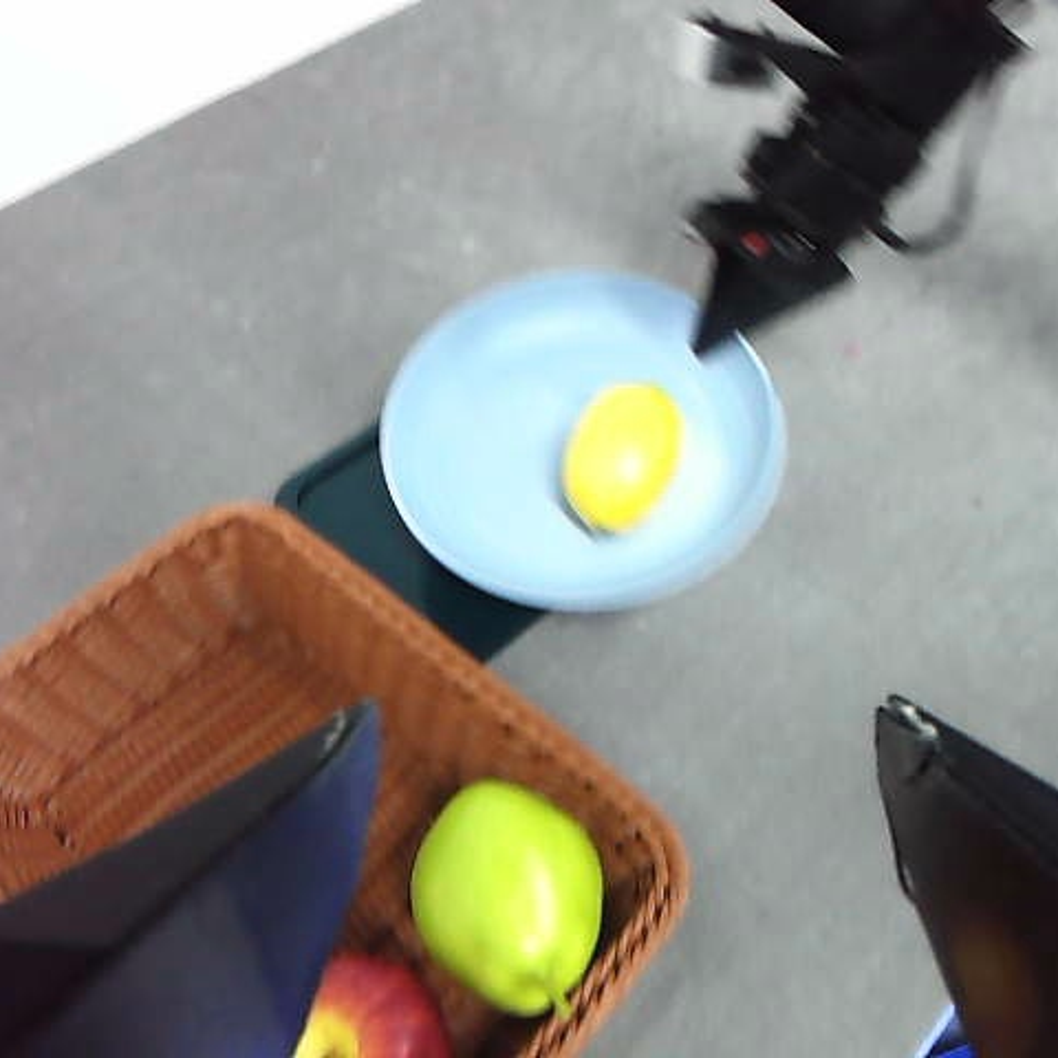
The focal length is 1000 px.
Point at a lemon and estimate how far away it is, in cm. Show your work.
Location: (627, 439)
Opposite edges: (575, 431), (671, 480)
Apparent span = √((671 − 575)² + (480 − 431)²) = 108 px
Actual span ≈ 5.8 cm
Distance = focal length × actual span / apparent span = 1000 × 5.8 / 108 = 53.7 cm
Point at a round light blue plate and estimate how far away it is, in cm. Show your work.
Location: (486, 402)
Opposite edges: (380, 441), (783, 441)
Apparent span = 783 − 380 = 403 px
Actual span ≈ 22.4 cm
Distance = focal length × actual span / apparent span = 1000 × 22.4 / 403 = 55.6 cm
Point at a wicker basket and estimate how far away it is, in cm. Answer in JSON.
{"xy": [214, 649], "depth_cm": 49.9}
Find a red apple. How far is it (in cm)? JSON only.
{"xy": [373, 1012], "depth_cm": 34.1}
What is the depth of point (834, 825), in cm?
45.4
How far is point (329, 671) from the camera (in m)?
0.489
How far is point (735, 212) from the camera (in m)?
0.512
